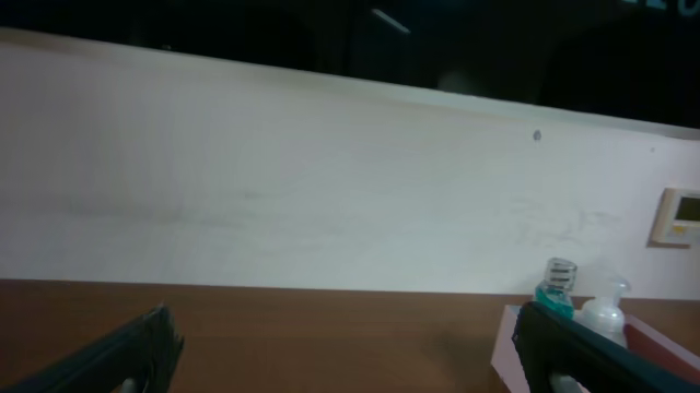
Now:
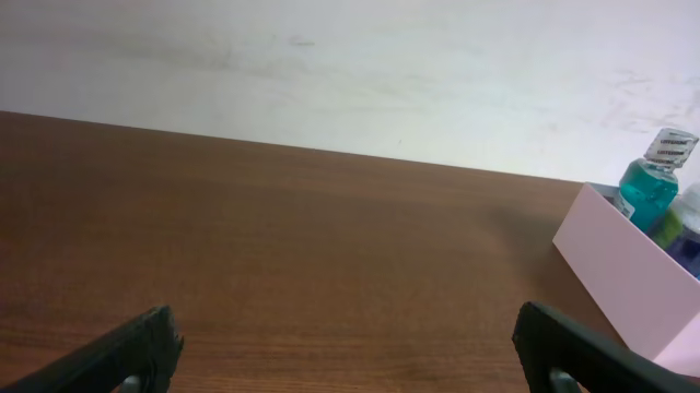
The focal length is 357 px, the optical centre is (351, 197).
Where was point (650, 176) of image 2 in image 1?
[550, 300]
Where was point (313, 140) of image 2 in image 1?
[263, 279]
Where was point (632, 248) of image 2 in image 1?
hidden
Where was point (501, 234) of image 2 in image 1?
[443, 361]
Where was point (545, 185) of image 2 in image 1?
[480, 302]
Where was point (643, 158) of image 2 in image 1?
[543, 284]
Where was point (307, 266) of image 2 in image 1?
out of view
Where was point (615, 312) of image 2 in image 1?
out of view
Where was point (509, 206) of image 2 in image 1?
[449, 330]
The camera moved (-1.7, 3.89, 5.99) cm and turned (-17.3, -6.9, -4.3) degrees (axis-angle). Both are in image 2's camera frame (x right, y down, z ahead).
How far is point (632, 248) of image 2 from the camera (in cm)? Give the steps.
Same point in image 1: hidden, so can't triangulate
Estimated depth ≈ 34.8 cm
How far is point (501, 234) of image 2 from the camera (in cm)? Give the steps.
Same point in image 1: (443, 361)
Lens distortion: small
Without the rotation = (443, 361) rotated by (17.3, 6.9, 4.3) degrees = (472, 254)
Shift in x = 472 - 501 = -29 px
Pixels from centre = 472 - 351 = 121 px
Depth = (focal length × move right - pixels from centre × move ahead) / shift = (357 × (-1.7) - 121 × 5.99) / (-29) = (-606.9 - 724.79) / (-29) = -1331.69 / (-29) = 45.9 cm
